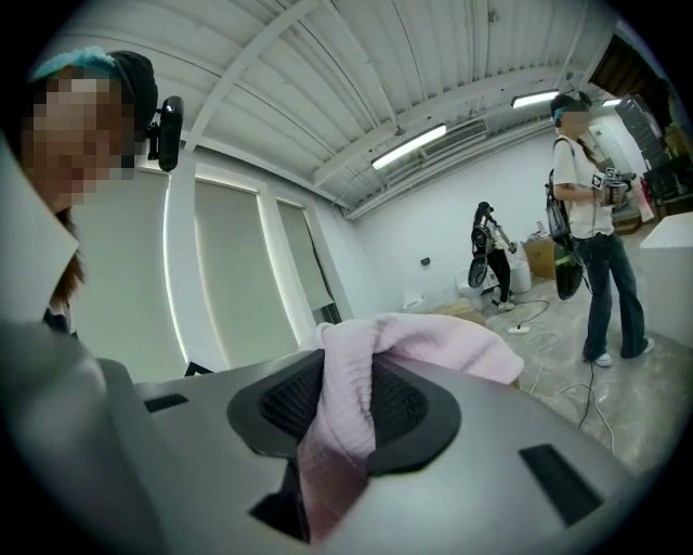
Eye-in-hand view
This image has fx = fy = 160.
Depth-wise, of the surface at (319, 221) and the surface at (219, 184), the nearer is the surface at (219, 184).
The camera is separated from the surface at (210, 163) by 112 cm.
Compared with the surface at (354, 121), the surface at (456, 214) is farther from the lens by 108 cm.
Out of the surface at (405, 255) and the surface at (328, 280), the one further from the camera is the surface at (405, 255).
